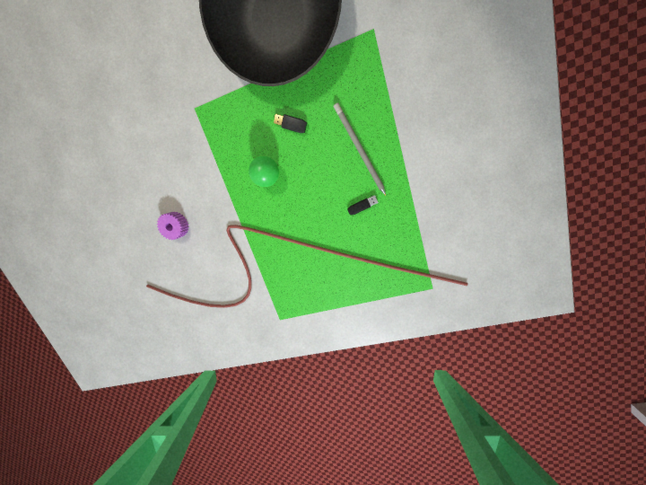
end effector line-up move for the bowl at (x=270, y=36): Left 7.0 centimetres; up 24.1 centimetres.
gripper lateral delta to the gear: Left 24.8 centimetres.
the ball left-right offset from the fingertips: Left 8.2 centimetres.
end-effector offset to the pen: Right 4.8 centimetres; up 10.4 centimetres; forward 28.9 centimetres.
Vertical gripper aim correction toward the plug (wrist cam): Up.
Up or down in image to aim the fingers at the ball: Up.
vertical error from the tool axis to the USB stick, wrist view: Up 2.5 centimetres.
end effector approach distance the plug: 30.2 centimetres.
